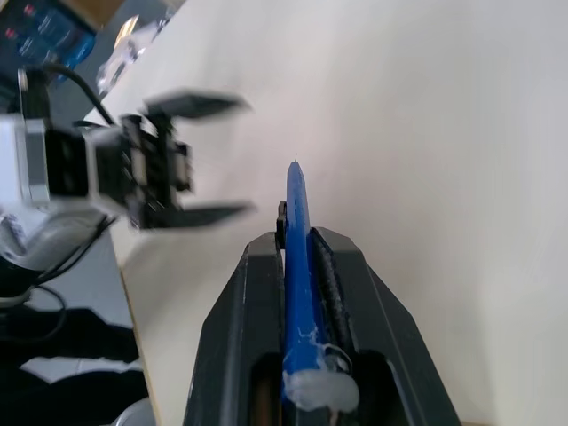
how far away is the spot at (19, 218) from the camera in this shot
(in cm) -> 22.9
How much more depth does the spot at (97, 174) have than the spot at (292, 170)? (in cm) -> 8.7
In terms of distance from the camera, by what margin does the spot at (80, 251) exceed the spot at (145, 149)? (in cm) -> 8.7
